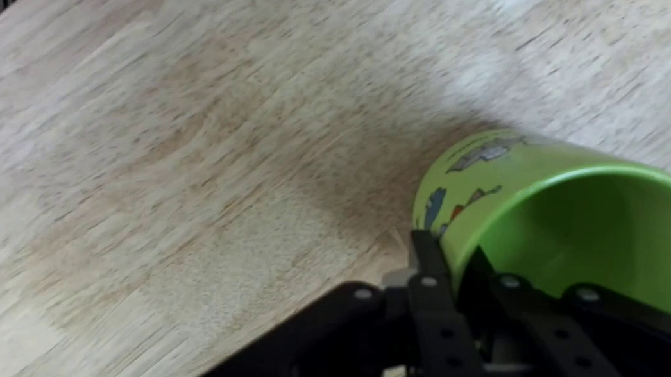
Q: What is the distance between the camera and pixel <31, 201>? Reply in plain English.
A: Looking through the camera, pixel <31, 201> is about 9.7in away.
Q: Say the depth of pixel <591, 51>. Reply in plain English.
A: The camera is separated from pixel <591, 51> by 8.7in.
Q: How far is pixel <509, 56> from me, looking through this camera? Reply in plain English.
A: The picture puts pixel <509, 56> at a depth of 8.8in.
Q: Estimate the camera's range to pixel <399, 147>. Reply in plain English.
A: The z-distance from the camera to pixel <399, 147> is 9.2in.
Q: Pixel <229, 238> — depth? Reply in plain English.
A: From the lens, pixel <229, 238> is about 9.8in away.
